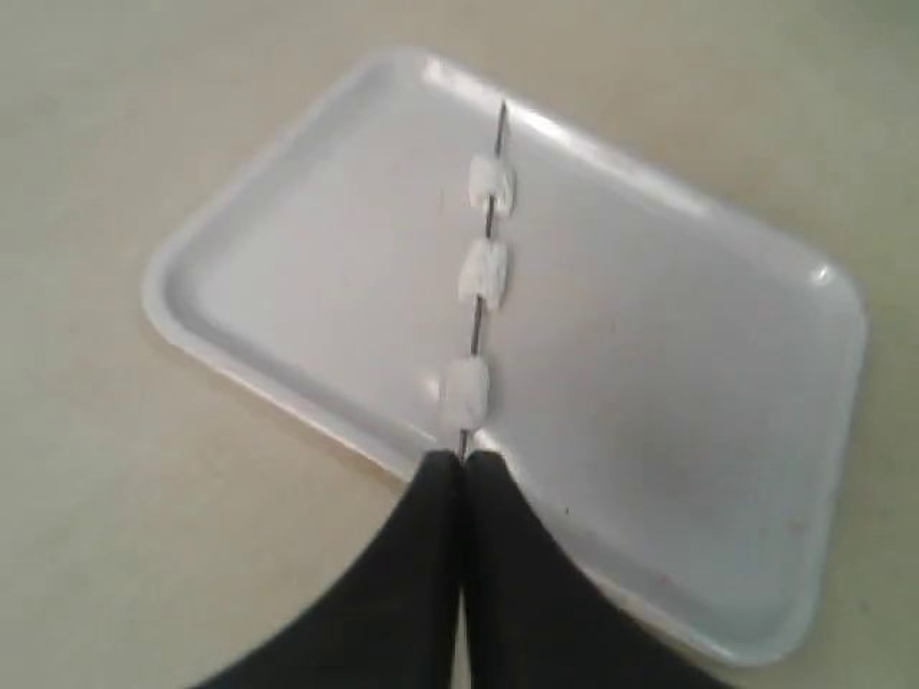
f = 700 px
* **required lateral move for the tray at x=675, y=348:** Right
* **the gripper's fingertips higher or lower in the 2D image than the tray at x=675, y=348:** Lower
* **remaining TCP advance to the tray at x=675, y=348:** 0.171 metres
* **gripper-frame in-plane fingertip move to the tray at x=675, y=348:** Right by 0.090 metres; down by 0.046 metres
